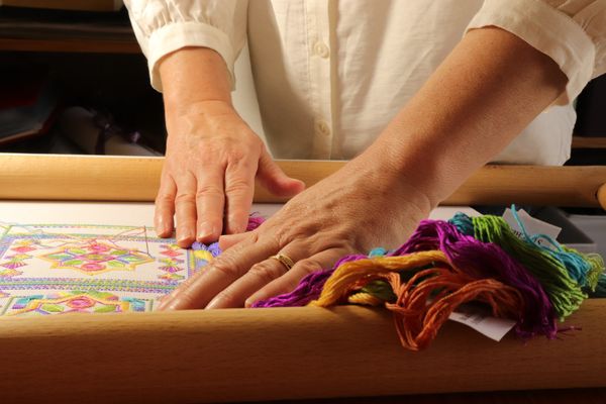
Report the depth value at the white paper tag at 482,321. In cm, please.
88.0 cm
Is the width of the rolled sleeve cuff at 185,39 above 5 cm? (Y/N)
Y
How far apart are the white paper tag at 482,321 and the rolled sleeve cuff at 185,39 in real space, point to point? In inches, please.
23.1 in
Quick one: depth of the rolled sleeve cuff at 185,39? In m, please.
1.353 m
